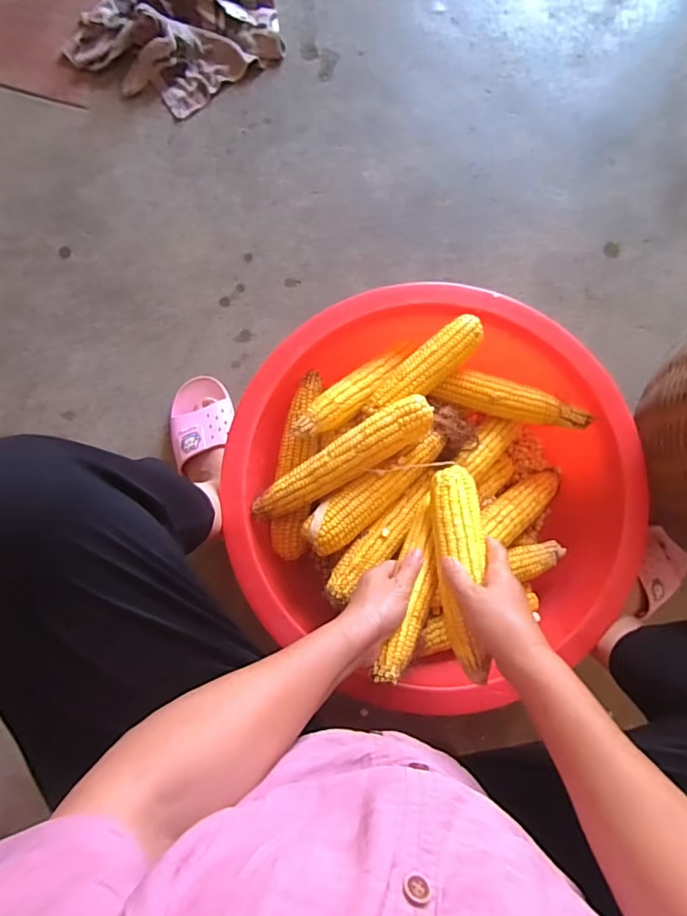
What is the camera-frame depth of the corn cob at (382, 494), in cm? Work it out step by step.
Opposite edges: (310, 546), (438, 433)
Physical size across the line of sight ~ 21.1 cm
Apparent size = sqrt((438 - 310)**2 + (546 - 433)**2) = 171 px
Focal length ~ 490 px
Depth = focal length * physical size / apparent size = 490 * 21.1 / 171 = 60.5 cm
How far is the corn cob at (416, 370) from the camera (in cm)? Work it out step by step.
Opposite edges: (367, 414), (479, 318)
Physical size across the line of sight ~ 19.1 cm
Apparent size = sqrt((479 - 367)**2 + (414 - 318)**2) = 148 px
Depth = focal length * physical size / apparent size = 490 * 19.1 / 148 = 63.2 cm
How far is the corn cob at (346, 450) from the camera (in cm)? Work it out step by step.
Opposite edges: (253, 511), (432, 408)
Physical size across the line of sight ~ 24.9 cm
Apparent size = sqrt((432 - 253)**2 + (511 - 408)**2) = 207 px
Depth = focal length * physical size / apparent size = 490 * 24.9 / 207 = 58.9 cm
